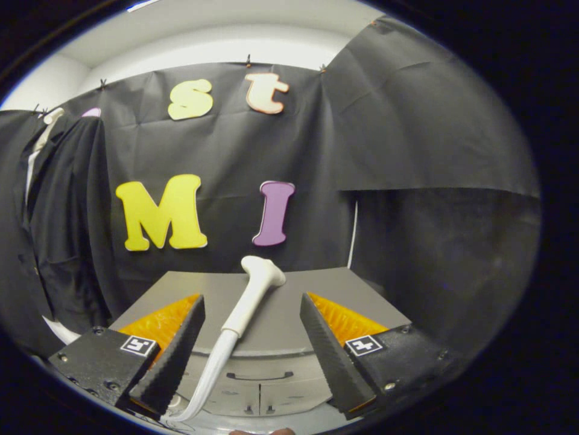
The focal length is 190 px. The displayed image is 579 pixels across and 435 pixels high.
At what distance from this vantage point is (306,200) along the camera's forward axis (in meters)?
0.804

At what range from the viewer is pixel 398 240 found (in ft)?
1.789

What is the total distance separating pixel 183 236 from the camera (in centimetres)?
65.0

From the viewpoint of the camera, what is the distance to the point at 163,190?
60.6cm

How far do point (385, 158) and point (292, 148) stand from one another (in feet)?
1.235

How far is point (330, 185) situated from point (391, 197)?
271 millimetres

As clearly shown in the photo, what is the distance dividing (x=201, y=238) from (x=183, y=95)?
2.360 feet

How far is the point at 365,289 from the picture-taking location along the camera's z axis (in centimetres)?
38.1

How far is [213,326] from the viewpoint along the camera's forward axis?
261 mm

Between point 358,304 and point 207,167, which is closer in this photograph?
point 358,304

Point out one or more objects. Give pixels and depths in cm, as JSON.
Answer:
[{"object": "tabletop", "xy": [323, 290], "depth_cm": 39.4}]

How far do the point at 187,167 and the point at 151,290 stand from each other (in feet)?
1.707

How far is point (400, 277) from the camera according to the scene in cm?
52.0

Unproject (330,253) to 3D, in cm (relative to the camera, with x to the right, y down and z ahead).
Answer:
(18.1, 17.6, 82.4)

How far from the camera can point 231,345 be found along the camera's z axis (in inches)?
7.42

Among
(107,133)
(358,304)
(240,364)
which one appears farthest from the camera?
(107,133)

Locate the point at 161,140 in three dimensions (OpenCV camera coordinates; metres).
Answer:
(-0.482, -0.356, 0.582)
